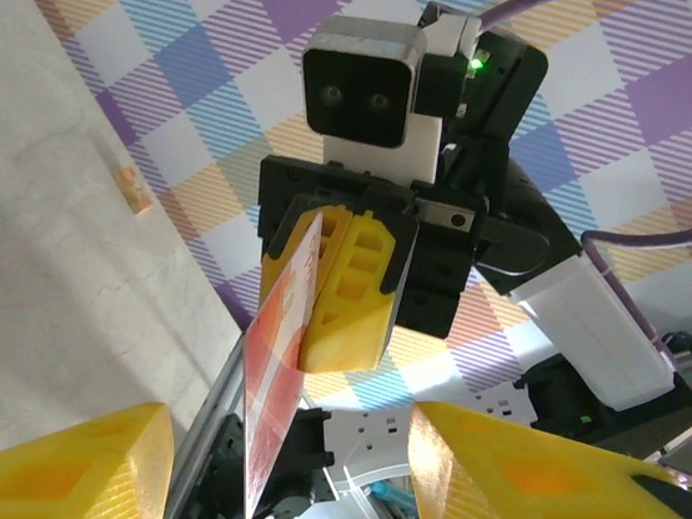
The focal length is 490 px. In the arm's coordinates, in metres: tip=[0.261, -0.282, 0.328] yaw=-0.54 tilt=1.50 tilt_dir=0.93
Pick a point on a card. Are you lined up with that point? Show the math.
Card: pixel (277, 379)
Going straight down, the gripper lands: left of the picture
Offset right in the picture ≈ 0.021 m
Offset up in the picture ≈ 0.036 m
Picture right, in the arm's axes = (cos(yaw), sin(yaw)) = (cos(-0.54), sin(-0.54)) = (0.858, -0.514)
Picture up, in the arm's axes = (-sin(yaw), cos(yaw)) = (0.514, 0.858)
Move = offset right × picture right + offset up × picture up = 0.021 × (0.858, -0.514) + 0.036 × (0.514, 0.858) = (0.037, 0.020) m
Goal = tip + move = (0.261, -0.282) + (0.037, 0.020) = (0.298, -0.262) m
Length of the move = √(0.037² + 0.020²) = 0.042 m
Lined up (within 0.02 m)? 0.042 ≥ 0.02, so no
